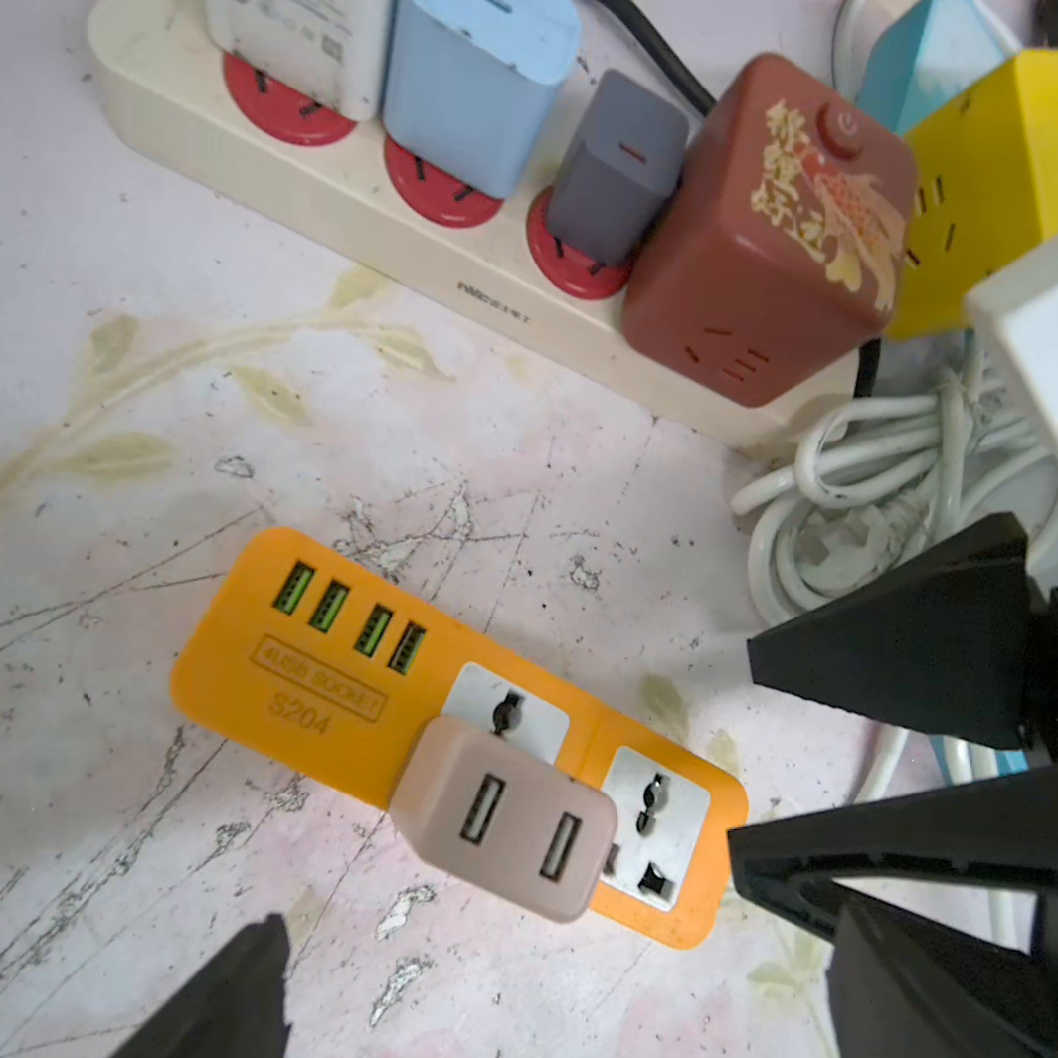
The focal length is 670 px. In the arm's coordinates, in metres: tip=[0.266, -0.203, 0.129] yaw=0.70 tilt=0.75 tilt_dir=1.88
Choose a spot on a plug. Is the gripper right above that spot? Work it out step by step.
Plug: at (505, 814)
Spot straight below the gripper: (498, 899)
Error right in the image ≈ 0.001 m
Error up in the image ≈ 0.015 m
Image right, in the arm's axes = (cos(yaw), sin(yaw)) = (cos(0.70), sin(0.70)) = (0.765, 0.644)
Image up, in the arm's axes = (-sin(yaw), cos(yaw)) = (-0.644, 0.765)
Move = error right · image right + error up · image up = 0.001 · (0.765, 0.644) + 0.015 · (-0.644, 0.765) = (-0.009, 0.012) m
New position = tip + move = (0.266, -0.203) + (-0.009, 0.012) = (0.257, -0.191) m
Length of the move = √((-0.009)² + 0.012²) = 0.015 m
Lined up (within 0.02 m)? 0.015 < 0.02, so yes
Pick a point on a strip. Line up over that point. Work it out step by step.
Strip: at (335, 662)
Spot straight below the gripper: (498, 899)
Error right in the image ≈ -0.032 m
Error up in the image ≈ 0.047 m
Image right, in the arm's axes = (cos(yaw), sin(yaw)) = (cos(0.70), sin(0.70)) = (0.765, 0.644)
Image up, in the arm's axes = (-sin(yaw), cos(yaw)) = (-0.644, 0.765)
Move = error right · image right + error up · image up = -0.032 · (0.765, 0.644) + 0.047 · (-0.644, 0.765) = (-0.055, 0.015) m
New position = tip + move = (0.266, -0.203) + (-0.055, 0.015) = (0.211, -0.188) m
Length of the move = √((-0.055)² + 0.015²) = 0.057 m
Lined up already (within 0.02 m)? 0.057 ≥ 0.02, so no
